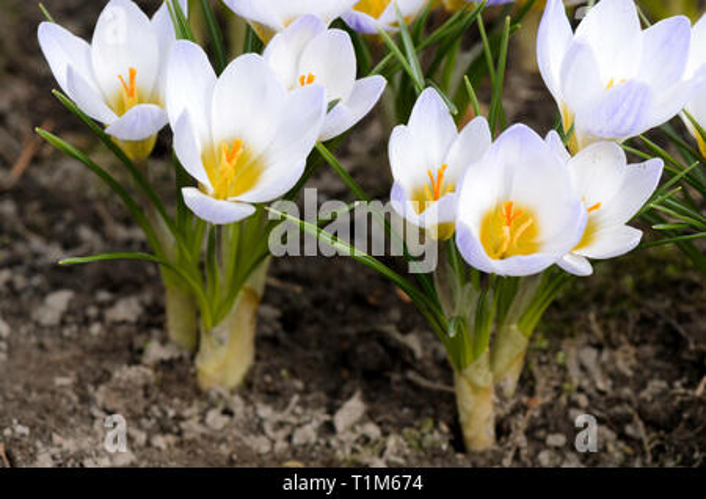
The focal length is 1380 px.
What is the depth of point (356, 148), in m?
0.518
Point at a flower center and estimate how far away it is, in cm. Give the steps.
Pixel: (231, 170)
Edge pixels: (229, 142), (234, 196)
Apparent size = √((234 − 229)² + (196 − 142)²) = 54 px
True size ≈ 1.3 cm
Depth = focal length × true size ÷ apparent size = 1380 × 1.3 ÷ 54 = 33.2 cm
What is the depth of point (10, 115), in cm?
52.5
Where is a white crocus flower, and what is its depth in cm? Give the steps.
Pixel: (237, 131)
Edge pixels: (192, 43), (267, 201)
Apparent size = √((267 − 192)² + (201 − 43)²) = 175 px
True size ≈ 4.2 cm
Depth = focal length × true size ÷ apparent size = 1380 × 4.2 ÷ 175 = 33.1 cm
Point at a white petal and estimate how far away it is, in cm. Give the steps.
Pixel: (190, 87)
Edge pixels: (184, 41), (203, 143)
Apparent size = √((203 − 184)² + (143 − 41)²) = 104 px
True size ≈ 2.5 cm
Depth = focal length × true size ÷ apparent size = 1380 × 2.5 ÷ 104 = 33.2 cm
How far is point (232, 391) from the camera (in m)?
0.408
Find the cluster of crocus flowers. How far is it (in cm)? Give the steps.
Pixel: (515, 193)
Edge pixels: (389, 159), (640, 234)
Apparent size = √((640 − 389)² + (234 − 159)²) = 262 px
True size ≈ 6.1 cm
Depth = focal length × true size ÷ apparent size = 1380 × 6.1 ÷ 262 = 32.1 cm
